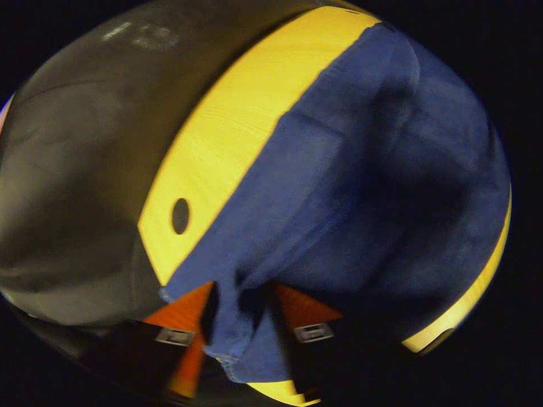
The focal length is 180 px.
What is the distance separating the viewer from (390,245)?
98 millimetres

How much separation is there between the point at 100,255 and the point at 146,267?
0.140 meters

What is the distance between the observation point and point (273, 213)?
146 millimetres

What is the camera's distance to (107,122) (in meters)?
0.163

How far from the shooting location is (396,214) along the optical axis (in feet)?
0.327

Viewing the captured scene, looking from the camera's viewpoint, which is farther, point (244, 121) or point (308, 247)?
point (244, 121)

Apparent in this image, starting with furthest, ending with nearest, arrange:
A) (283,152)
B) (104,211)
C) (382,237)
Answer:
(104,211)
(283,152)
(382,237)

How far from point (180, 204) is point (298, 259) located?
192 millimetres

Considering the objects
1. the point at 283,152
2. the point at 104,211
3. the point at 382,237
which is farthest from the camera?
the point at 104,211

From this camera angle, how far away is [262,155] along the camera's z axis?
0.165 m

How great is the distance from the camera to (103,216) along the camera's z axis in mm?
237

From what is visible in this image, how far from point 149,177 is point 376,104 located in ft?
1.226

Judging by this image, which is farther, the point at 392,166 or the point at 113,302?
the point at 113,302

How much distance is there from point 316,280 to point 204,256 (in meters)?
0.126

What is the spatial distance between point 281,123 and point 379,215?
0.124 meters

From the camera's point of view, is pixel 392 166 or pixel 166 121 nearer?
pixel 392 166

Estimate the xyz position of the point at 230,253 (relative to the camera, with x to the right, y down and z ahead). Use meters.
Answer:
(-0.038, 0.054, 0.163)

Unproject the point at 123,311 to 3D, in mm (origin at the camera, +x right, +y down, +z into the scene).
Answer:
(-428, 381, 309)

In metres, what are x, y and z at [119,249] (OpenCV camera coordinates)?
(-0.344, 0.121, 0.296)

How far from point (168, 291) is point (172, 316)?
0.183 meters

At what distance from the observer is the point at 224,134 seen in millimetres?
213

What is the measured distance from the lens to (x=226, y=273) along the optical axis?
0.523ft

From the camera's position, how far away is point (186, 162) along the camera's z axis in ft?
0.821
